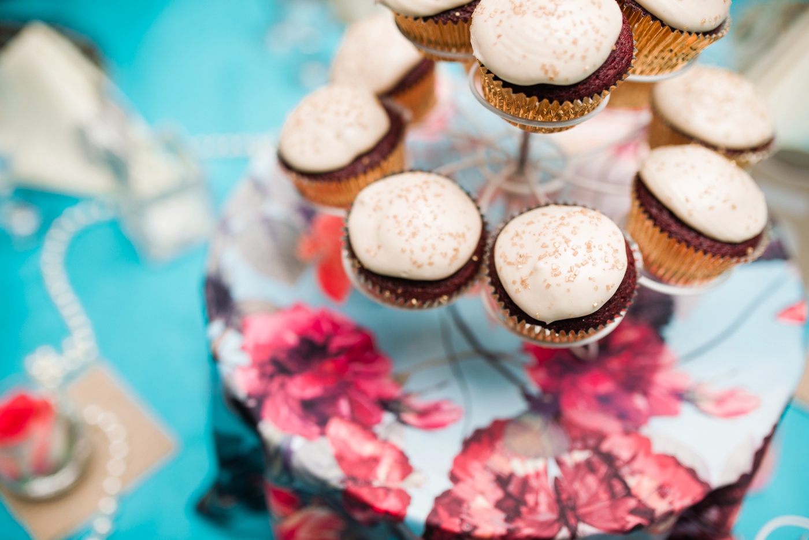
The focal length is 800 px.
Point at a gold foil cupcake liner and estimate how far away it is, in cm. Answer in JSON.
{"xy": [540, 329], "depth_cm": 37.0}
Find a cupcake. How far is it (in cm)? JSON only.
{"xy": [560, 273], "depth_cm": 35.0}
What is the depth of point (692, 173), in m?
0.384
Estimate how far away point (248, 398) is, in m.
0.418
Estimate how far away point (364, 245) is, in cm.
39.0
